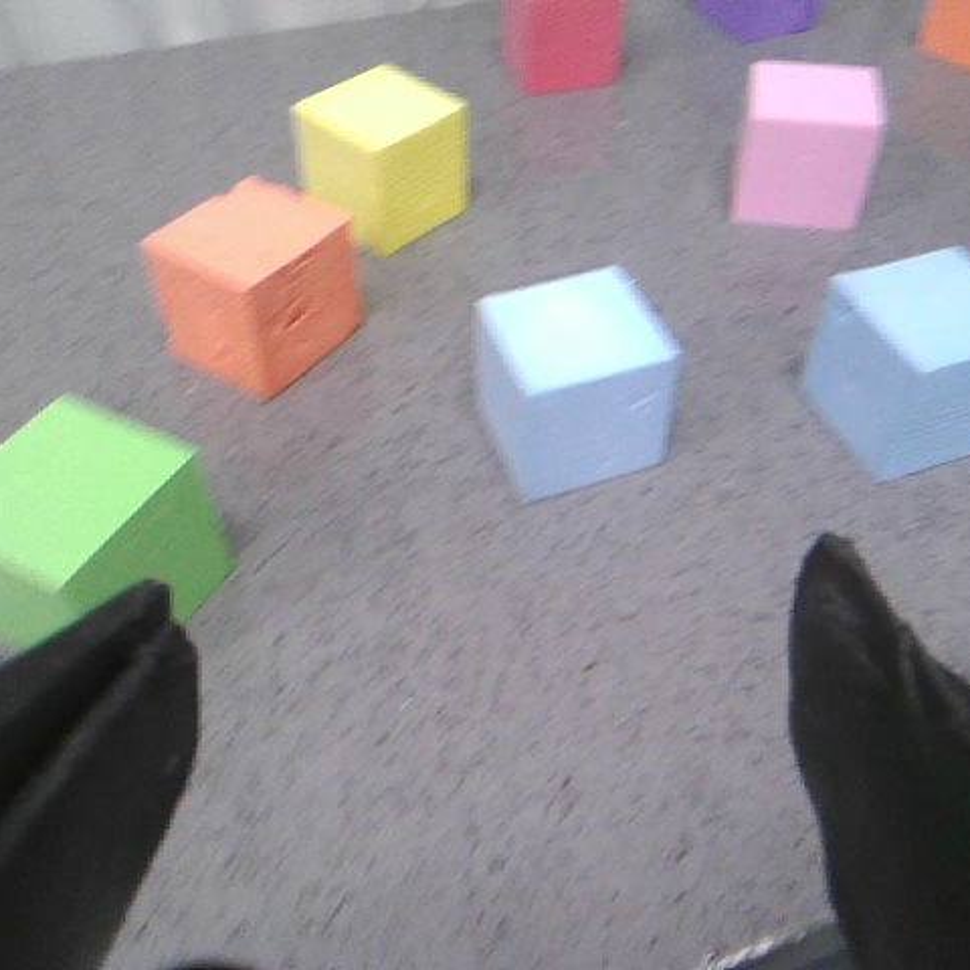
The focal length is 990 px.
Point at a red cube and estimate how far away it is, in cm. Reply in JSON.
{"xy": [562, 45], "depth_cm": 60.4}
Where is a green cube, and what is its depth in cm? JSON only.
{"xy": [91, 504], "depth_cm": 31.0}
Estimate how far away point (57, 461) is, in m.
0.322
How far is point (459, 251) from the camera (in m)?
0.508
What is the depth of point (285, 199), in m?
0.430
